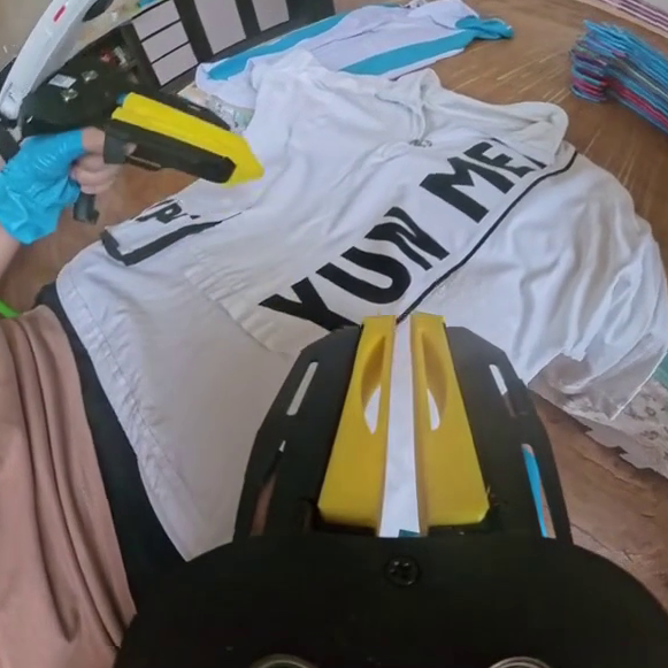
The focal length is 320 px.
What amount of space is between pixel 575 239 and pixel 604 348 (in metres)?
0.16

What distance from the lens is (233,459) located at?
234 millimetres

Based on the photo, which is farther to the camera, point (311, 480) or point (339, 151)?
point (339, 151)

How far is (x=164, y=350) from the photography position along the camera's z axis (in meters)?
0.30

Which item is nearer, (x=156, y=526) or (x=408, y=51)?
(x=156, y=526)

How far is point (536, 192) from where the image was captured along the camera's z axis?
37.4 cm

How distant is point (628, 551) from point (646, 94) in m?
1.40

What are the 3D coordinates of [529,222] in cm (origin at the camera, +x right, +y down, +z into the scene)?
(26.2, -15.4, 36.6)

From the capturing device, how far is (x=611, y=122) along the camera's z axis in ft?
1.47

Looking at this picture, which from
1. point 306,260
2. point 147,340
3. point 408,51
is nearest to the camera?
point 147,340

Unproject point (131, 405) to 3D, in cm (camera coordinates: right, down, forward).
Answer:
(-18.5, 6.4, 26.3)

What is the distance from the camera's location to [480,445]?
6.8 centimetres

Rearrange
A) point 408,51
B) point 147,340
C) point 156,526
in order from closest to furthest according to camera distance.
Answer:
point 156,526 < point 147,340 < point 408,51

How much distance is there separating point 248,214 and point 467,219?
1.014 feet

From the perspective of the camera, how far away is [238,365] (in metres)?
0.29

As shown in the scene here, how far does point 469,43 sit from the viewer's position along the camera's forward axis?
0.68m

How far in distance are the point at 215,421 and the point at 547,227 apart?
0.46m

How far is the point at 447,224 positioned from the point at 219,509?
401 mm

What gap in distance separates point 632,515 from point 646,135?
118.9 cm

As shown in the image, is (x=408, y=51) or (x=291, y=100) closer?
(x=291, y=100)

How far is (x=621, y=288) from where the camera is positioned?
0.29 metres

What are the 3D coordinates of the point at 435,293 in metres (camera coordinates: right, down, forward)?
(0.107, -0.043, 0.329)

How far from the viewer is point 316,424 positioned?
0.08m
